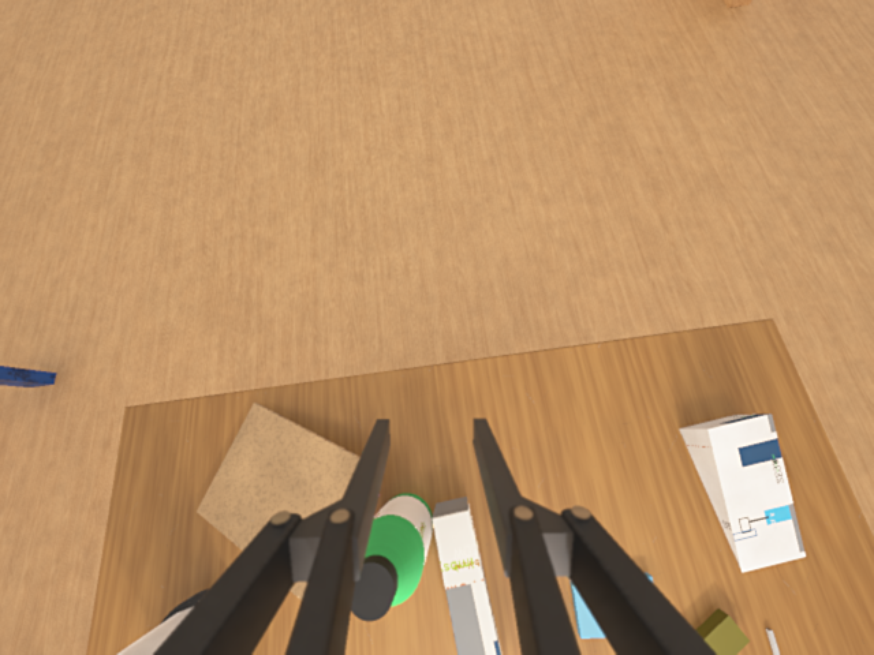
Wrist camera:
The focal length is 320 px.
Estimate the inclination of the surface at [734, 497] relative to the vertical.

73°

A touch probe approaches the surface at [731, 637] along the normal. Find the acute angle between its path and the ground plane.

90°

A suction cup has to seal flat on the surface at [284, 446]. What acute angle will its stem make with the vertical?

16°

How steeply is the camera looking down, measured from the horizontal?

73°

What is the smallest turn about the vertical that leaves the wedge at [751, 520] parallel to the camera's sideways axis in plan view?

77°

